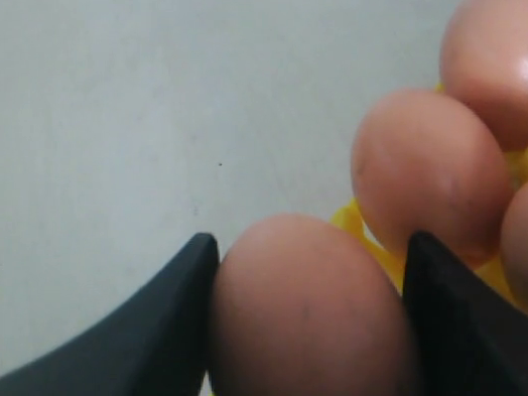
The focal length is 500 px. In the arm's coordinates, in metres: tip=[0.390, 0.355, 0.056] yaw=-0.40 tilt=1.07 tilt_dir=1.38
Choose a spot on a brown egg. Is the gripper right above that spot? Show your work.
Brown egg: pixel (308, 313)
Where the gripper would land: (314, 269)
Error right in the image ≈ 0.006 m
Error up in the image ≈ -0.018 m
Image right, in the arm's axes = (cos(yaw), sin(yaw)) = (cos(-0.40), sin(-0.40)) = (0.921, -0.389)
Image up, in the arm's axes = (-sin(yaw), cos(yaw)) = (0.389, 0.921)
Move = error right * image right + error up * image up = 0.006 * (0.921, -0.389) + (-0.018) * (0.389, 0.921) = (-0.001, -0.019) m
Target = tip + move = (0.390, 0.355) + (-0.001, -0.019) = (0.389, 0.336) m
Distance to move = sqrt((-0.001)^2 + (-0.019)^2) = 0.019 m
Lined up (within 0.02 m)? 0.019 < 0.02, so yes
